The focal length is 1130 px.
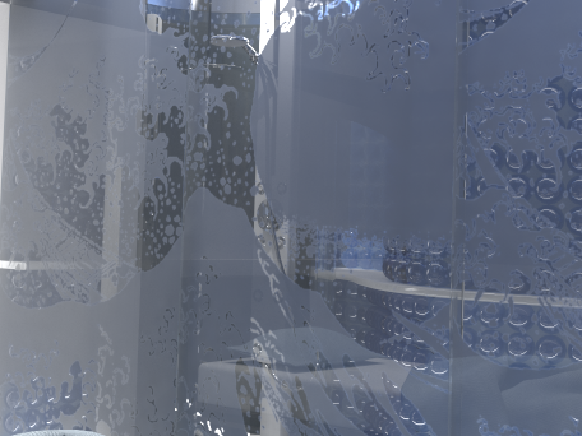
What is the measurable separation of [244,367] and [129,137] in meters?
1.00

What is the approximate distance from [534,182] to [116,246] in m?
1.68

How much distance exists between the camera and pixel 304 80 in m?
3.80

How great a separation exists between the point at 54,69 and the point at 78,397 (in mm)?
1313

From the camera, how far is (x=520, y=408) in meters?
3.34

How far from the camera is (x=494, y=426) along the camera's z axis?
11.1ft

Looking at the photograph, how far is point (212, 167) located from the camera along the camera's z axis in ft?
13.2

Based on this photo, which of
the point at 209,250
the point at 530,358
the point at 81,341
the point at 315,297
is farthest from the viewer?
the point at 81,341

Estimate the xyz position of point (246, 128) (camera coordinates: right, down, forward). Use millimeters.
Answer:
(-153, -313, 3932)

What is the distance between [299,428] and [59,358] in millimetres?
1159

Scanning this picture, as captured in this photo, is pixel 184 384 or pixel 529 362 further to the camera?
pixel 184 384

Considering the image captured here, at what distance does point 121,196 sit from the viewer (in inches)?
169

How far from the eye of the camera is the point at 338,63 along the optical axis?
3.73 metres

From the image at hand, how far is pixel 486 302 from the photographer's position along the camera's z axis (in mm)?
3400

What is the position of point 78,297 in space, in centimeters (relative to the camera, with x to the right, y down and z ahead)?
(-83, 31, 440)

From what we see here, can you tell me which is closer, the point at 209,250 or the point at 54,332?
the point at 209,250

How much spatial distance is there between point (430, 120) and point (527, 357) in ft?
2.50

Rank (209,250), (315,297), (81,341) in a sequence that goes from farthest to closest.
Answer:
(81,341) > (209,250) > (315,297)

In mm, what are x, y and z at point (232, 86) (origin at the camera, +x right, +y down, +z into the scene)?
(-204, -465, 3968)

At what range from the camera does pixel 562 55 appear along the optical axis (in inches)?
129

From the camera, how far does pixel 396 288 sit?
141 inches

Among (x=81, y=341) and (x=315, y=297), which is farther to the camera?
(x=81, y=341)

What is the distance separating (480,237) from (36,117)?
2026 mm
